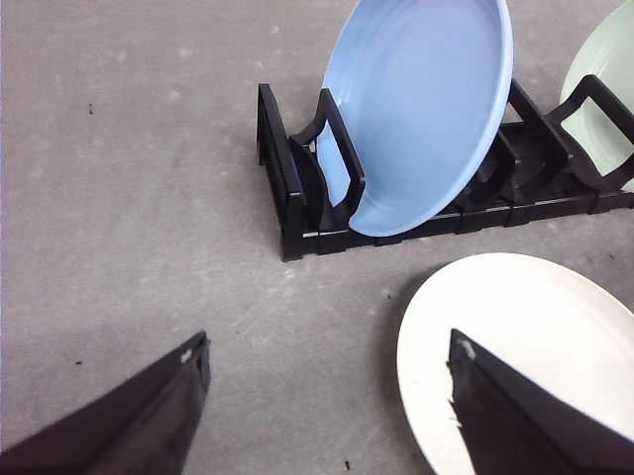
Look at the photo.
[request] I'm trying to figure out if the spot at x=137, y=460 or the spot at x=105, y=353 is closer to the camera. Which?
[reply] the spot at x=137, y=460
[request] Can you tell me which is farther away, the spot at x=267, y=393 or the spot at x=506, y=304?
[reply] the spot at x=506, y=304
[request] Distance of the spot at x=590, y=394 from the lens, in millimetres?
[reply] 322 mm
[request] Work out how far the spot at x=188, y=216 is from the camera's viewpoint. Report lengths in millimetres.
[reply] 370 mm
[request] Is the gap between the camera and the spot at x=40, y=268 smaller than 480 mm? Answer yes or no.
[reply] yes
